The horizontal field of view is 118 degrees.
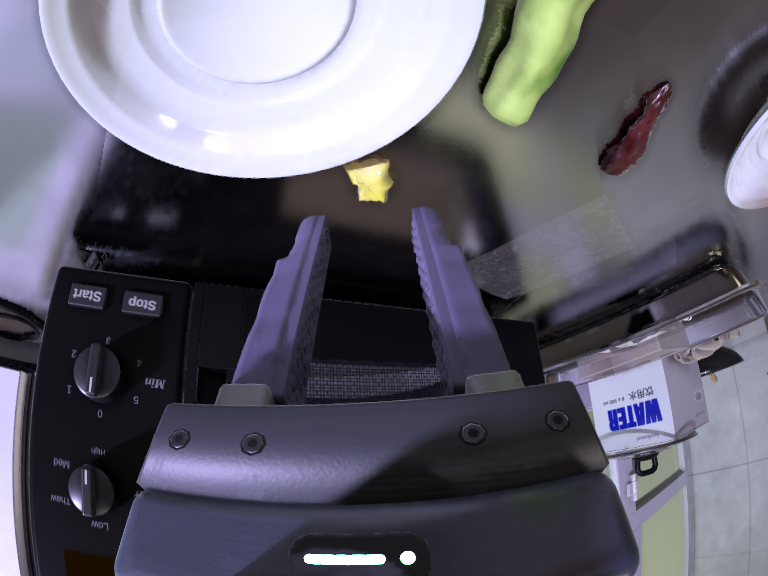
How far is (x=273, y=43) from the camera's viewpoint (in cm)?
10.6

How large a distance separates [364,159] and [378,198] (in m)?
0.024

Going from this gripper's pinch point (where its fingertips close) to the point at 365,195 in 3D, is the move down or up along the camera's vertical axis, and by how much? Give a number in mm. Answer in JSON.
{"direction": "up", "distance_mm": 21}

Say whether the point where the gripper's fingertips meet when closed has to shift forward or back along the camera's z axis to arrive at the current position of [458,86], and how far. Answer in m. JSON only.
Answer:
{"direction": "back", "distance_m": 0.031}

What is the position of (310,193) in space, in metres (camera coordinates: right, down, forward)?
(-0.040, -0.051, 0.194)

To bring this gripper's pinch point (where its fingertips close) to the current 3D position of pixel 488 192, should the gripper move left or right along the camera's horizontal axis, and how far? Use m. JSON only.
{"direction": "right", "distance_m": 0.065}

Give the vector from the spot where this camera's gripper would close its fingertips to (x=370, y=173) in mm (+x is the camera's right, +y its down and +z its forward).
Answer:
(-1, -29, 11)

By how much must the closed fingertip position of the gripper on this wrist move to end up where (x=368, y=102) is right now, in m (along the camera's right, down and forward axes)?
(0.000, -0.042, -0.039)

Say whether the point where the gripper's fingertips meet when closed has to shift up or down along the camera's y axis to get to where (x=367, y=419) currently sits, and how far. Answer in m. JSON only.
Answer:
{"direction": "down", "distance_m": 0.049}

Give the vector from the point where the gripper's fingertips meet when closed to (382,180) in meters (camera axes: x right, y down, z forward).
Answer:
(0.005, -0.026, 0.014)

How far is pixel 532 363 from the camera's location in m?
0.361

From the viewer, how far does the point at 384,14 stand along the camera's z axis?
98 mm

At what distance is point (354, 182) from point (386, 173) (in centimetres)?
1.7

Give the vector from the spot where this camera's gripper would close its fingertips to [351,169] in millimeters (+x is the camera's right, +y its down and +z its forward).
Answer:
(-10, -31, 9)

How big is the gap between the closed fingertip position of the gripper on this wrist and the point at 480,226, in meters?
0.098

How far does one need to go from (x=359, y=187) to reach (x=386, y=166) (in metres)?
0.020

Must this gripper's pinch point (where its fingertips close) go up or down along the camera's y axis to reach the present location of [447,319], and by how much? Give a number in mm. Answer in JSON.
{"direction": "down", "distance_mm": 35}

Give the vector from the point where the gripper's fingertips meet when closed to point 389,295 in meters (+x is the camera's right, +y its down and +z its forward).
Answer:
(0.011, 0.034, 0.162)

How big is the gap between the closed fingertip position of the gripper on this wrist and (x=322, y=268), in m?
0.035

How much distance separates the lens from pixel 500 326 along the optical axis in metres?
0.361
